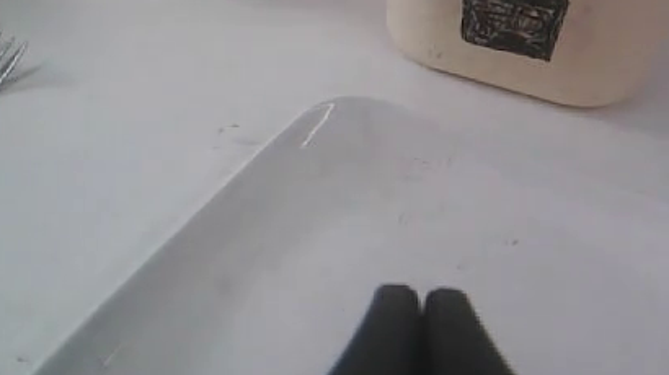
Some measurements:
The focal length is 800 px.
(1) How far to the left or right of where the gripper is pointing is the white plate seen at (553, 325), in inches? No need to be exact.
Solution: 2 inches right.
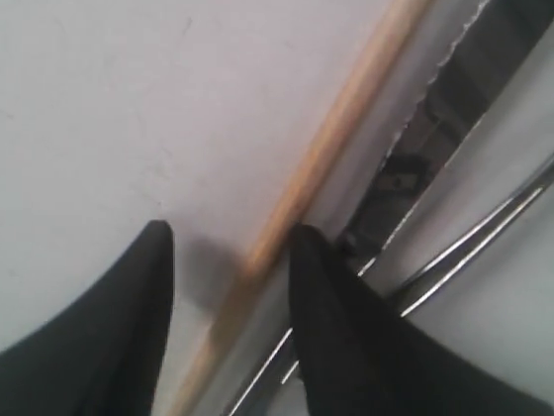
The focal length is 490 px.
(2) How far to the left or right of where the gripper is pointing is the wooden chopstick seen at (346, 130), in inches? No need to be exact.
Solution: 1 inch right.
